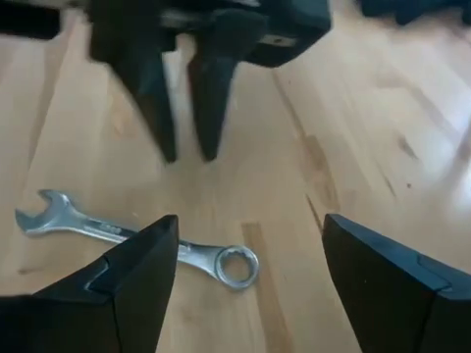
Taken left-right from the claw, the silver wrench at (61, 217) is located 0.110 meters to the left.
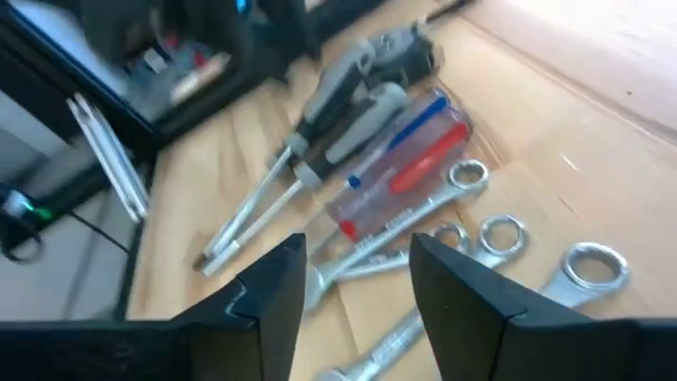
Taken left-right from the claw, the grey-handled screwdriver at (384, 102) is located 0.023 meters to the right.
